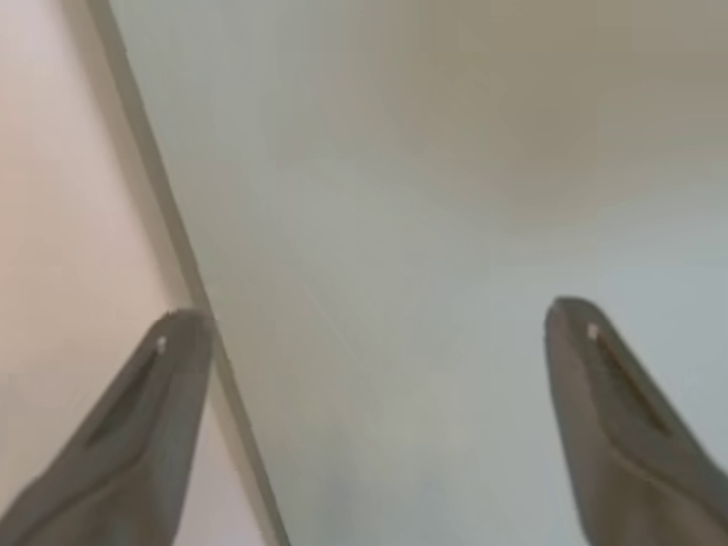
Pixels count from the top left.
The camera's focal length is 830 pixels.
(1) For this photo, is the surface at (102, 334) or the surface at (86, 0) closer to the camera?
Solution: The surface at (86, 0), by the look of it.
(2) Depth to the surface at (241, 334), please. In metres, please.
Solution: It's roughly 0.263 m from the lens.
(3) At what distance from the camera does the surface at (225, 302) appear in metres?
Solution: I'd say 0.255 m.
